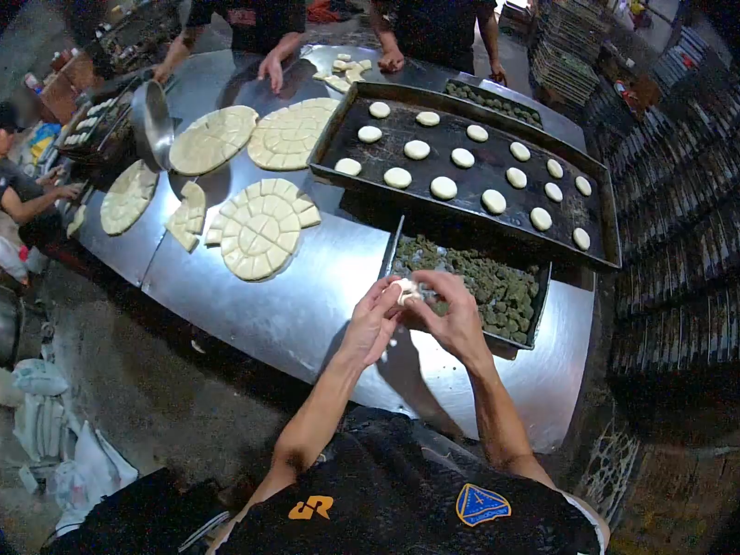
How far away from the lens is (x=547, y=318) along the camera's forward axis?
600 mm

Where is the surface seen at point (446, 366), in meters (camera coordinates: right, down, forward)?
(0.168, 0.193, 0.586)

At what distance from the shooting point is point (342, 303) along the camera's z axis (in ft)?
2.047

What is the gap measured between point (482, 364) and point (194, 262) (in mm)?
698

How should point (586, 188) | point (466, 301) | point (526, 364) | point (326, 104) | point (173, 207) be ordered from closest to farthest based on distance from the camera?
point (466, 301) → point (526, 364) → point (586, 188) → point (173, 207) → point (326, 104)

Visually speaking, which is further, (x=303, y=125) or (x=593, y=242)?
(x=303, y=125)

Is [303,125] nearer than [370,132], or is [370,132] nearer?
[370,132]

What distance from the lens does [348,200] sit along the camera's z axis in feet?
2.285

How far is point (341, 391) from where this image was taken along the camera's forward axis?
0.400 m

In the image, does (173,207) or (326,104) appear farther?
(326,104)

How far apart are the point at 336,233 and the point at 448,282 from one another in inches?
13.84

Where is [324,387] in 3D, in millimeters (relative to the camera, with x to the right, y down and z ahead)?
(-66, 161, 392)

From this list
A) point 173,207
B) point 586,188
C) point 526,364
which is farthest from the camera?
point 173,207

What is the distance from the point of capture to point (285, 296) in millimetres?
624

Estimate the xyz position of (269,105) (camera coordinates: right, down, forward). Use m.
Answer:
(-0.340, -0.593, 0.804)

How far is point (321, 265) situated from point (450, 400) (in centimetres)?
41.8

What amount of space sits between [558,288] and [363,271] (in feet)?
1.649

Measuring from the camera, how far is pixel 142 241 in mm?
680

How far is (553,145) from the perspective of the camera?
697 mm

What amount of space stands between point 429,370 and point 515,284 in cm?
28.2

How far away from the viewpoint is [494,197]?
60.0 centimetres

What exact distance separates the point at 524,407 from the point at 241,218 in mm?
840

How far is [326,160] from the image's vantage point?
643 mm
